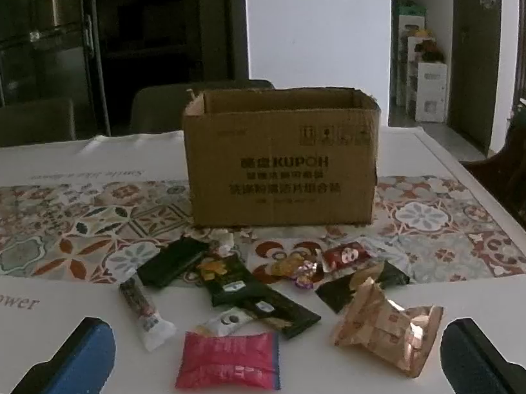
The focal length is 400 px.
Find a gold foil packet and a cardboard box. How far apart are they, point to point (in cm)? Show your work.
Gold foil packet: pixel (399, 335), depth ≈ 29.2 cm
Cardboard box: pixel (270, 158), depth ≈ 46.0 cm
Gap in the image plane ≈ 18.8 cm
Depth gap = 46.0 - 29.2 = 16.8 cm
Distance = √(gap in the image plane² + depth gap²) = √(18.8² + 16.8²) = 25.2 cm
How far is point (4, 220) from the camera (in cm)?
54.4
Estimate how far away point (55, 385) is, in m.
0.070
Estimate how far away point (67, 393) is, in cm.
7.4
